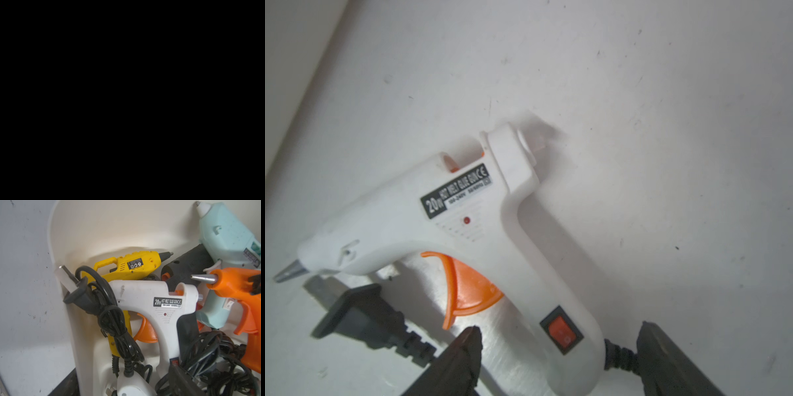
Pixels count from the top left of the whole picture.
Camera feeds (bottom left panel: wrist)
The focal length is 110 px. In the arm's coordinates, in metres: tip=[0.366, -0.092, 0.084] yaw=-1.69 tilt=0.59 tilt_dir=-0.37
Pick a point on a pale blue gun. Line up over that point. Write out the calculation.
Pale blue gun: pixel (229, 242)
Where the gripper would land: (110, 344)
Offset right in the picture ~ 0.112 m
Offset up in the picture ~ 0.107 m
Picture right, in the arm's axes = (cos(yaw), sin(yaw)) = (cos(-1.69), sin(-1.69)) = (-0.119, -0.993)
Picture up, in the arm's axes = (-sin(yaw), cos(yaw)) = (0.993, -0.119)
Move = offset right * picture right + offset up * picture up = 0.112 * (-0.119, -0.993) + 0.107 * (0.993, -0.119) = (0.093, -0.124) m
Goal = tip + move = (0.366, -0.092) + (0.093, -0.124) = (0.459, -0.216) m
Distance to move = sqrt(0.093**2 + (-0.124)**2) = 0.155 m
Lined up already (within 0.02 m)? 0.155 >= 0.02, so no
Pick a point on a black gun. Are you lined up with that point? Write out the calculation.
Black gun: pixel (189, 268)
Where the gripper would land: (110, 344)
Offset right in the picture ~ 0.078 m
Offset up in the picture ~ 0.086 m
Picture right, in the arm's axes = (cos(yaw), sin(yaw)) = (cos(-1.69), sin(-1.69)) = (-0.119, -0.993)
Picture up, in the arm's axes = (-sin(yaw), cos(yaw)) = (0.993, -0.119)
Move = offset right * picture right + offset up * picture up = 0.078 * (-0.119, -0.993) + 0.086 * (0.993, -0.119) = (0.076, -0.088) m
Goal = tip + move = (0.366, -0.092) + (0.076, -0.088) = (0.442, -0.180) m
Distance to move = sqrt(0.076**2 + (-0.088)**2) = 0.116 m
Lined up (within 0.02 m)? 0.116 >= 0.02, so no
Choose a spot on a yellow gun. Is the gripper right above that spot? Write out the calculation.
Yellow gun: pixel (133, 266)
Where the gripper would land: (110, 344)
Offset right in the picture ~ 0.020 m
Offset up in the picture ~ 0.088 m
Picture right, in the arm's axes = (cos(yaw), sin(yaw)) = (cos(-1.69), sin(-1.69)) = (-0.119, -0.993)
Picture up, in the arm's axes = (-sin(yaw), cos(yaw)) = (0.993, -0.119)
Move = offset right * picture right + offset up * picture up = 0.020 * (-0.119, -0.993) + 0.088 * (0.993, -0.119) = (0.085, -0.030) m
Goal = tip + move = (0.366, -0.092) + (0.085, -0.030) = (0.451, -0.122) m
Distance to move = sqrt(0.085**2 + (-0.030)**2) = 0.090 m
Lined up (within 0.02 m)? 0.090 >= 0.02, so no
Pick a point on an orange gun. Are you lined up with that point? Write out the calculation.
Orange gun: pixel (243, 294)
Where the gripper would land: (110, 344)
Offset right in the picture ~ 0.102 m
Offset up in the picture ~ 0.055 m
Picture right, in the arm's axes = (cos(yaw), sin(yaw)) = (cos(-1.69), sin(-1.69)) = (-0.119, -0.993)
Picture up, in the arm's axes = (-sin(yaw), cos(yaw)) = (0.993, -0.119)
Move = offset right * picture right + offset up * picture up = 0.102 * (-0.119, -0.993) + 0.055 * (0.993, -0.119) = (0.042, -0.108) m
Goal = tip + move = (0.366, -0.092) + (0.042, -0.108) = (0.408, -0.200) m
Distance to move = sqrt(0.042**2 + (-0.108)**2) = 0.116 m
Lined up (within 0.02 m)? 0.116 >= 0.02, so no
